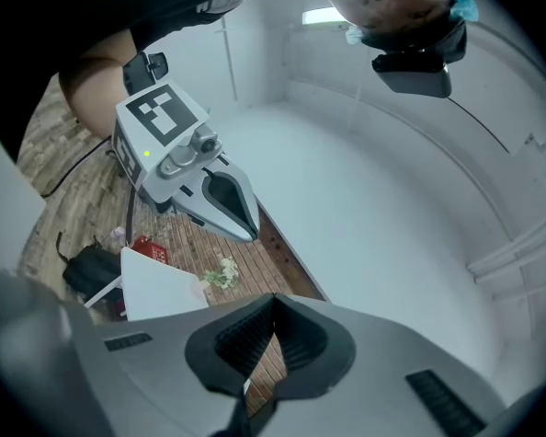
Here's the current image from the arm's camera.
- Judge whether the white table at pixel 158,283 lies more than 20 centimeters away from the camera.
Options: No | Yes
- Yes
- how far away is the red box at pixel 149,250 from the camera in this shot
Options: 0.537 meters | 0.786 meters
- 0.786 meters
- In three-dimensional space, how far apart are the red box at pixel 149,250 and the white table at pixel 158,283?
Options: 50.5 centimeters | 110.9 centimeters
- 50.5 centimeters
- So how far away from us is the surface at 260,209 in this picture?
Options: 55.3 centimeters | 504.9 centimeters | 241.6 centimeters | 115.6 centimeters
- 115.6 centimeters
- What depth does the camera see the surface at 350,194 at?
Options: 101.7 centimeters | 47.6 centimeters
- 101.7 centimeters
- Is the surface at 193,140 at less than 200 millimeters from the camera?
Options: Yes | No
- Yes
